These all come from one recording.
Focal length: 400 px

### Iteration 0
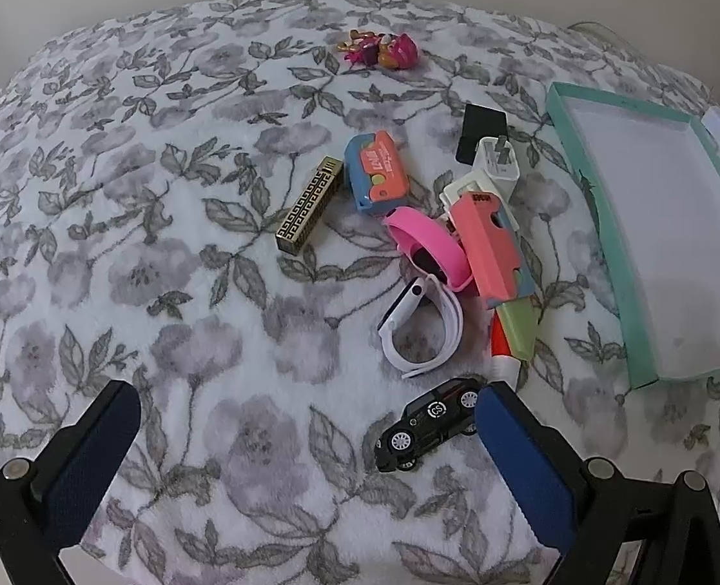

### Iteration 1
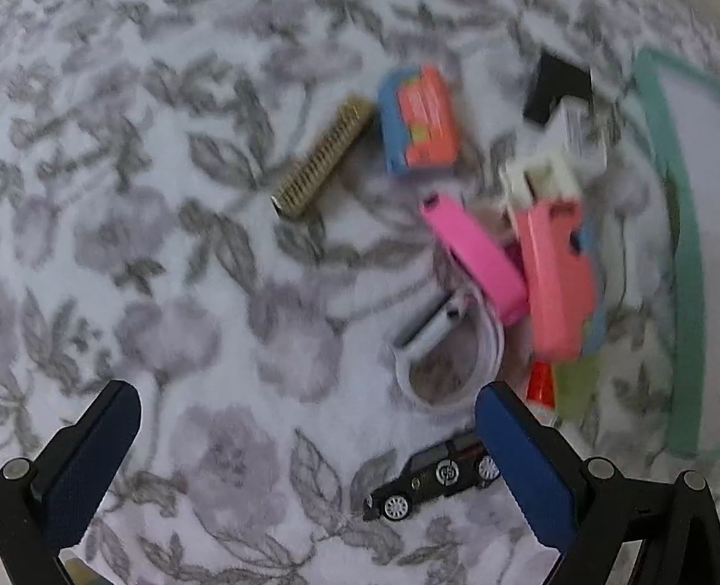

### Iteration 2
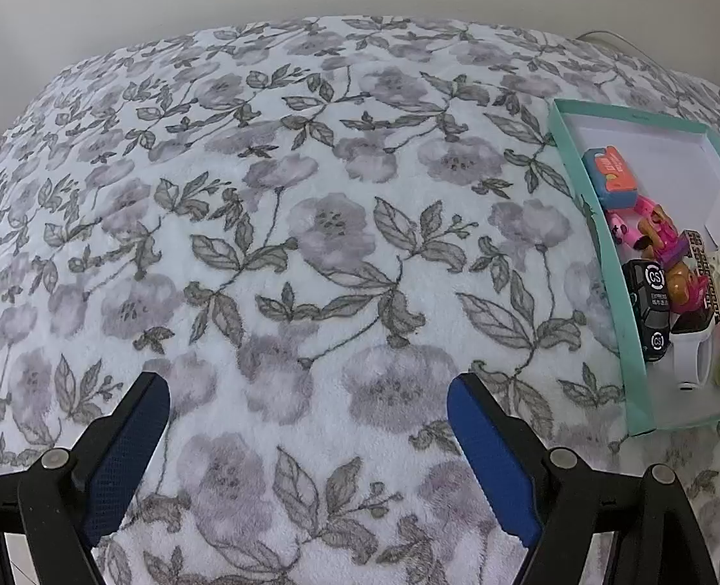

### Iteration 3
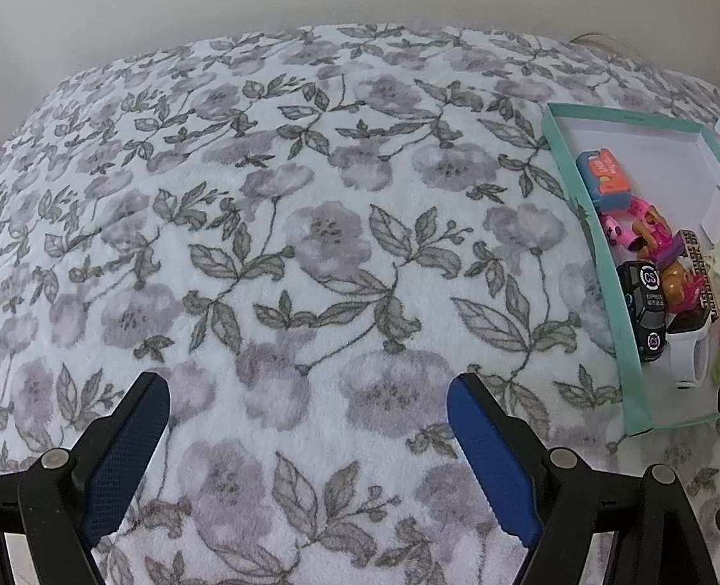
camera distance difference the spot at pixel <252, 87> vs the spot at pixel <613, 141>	10.1 cm.
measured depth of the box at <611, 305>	24.2 cm.
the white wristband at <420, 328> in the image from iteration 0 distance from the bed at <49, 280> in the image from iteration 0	31.2 cm.
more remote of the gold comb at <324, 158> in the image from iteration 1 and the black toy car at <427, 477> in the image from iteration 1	The gold comb.
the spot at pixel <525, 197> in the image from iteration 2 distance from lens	30.3 cm.
